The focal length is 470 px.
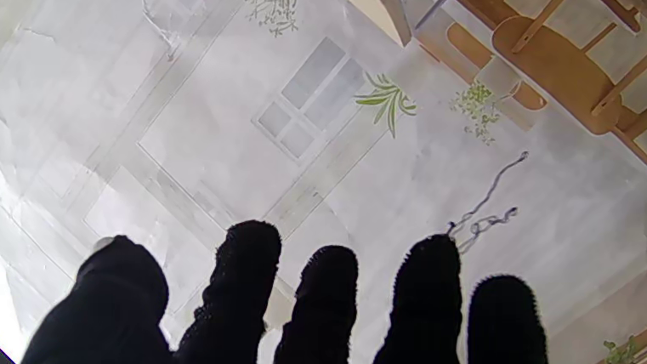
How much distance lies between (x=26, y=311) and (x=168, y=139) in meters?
0.44

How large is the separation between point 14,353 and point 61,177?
1.233 ft

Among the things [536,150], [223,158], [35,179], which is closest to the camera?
[536,150]

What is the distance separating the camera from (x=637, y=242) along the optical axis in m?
0.60

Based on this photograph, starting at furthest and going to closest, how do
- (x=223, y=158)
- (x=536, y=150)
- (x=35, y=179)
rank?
(x=35, y=179), (x=223, y=158), (x=536, y=150)

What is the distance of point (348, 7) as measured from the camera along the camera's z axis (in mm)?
629

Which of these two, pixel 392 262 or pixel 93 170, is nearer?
pixel 392 262

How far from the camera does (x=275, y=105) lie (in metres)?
0.65

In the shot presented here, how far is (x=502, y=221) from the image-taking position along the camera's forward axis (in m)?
0.61

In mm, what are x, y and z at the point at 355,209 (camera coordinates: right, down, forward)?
(42, 38, 638)

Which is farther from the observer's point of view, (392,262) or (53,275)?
(53,275)

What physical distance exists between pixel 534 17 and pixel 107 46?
1.928 ft

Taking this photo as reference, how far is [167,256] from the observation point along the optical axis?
2.266 feet

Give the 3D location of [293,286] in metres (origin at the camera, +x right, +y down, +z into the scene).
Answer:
(-0.044, 0.149, 0.655)

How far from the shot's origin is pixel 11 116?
737 mm

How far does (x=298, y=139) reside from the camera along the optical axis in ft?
2.12

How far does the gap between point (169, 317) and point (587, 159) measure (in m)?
0.61

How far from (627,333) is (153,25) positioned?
29.95 inches

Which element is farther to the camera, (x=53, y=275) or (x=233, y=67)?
(x=53, y=275)

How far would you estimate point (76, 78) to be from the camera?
27.83 inches

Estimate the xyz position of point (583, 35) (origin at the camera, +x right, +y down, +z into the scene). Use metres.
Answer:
(0.301, -0.170, 0.594)

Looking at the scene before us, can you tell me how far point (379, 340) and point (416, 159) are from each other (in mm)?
252

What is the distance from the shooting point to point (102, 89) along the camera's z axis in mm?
697
